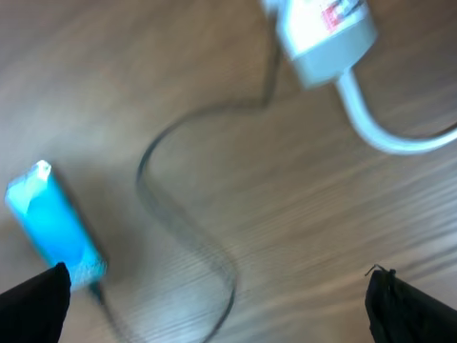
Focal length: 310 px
Straight-line range from the fingertips to the phone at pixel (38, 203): 34.1 centimeters.
